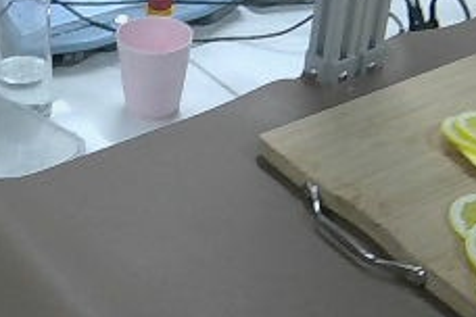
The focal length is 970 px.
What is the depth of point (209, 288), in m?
0.632
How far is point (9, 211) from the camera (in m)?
0.690
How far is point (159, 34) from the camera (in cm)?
97.2
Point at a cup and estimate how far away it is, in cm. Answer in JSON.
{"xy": [151, 42], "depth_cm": 97.3}
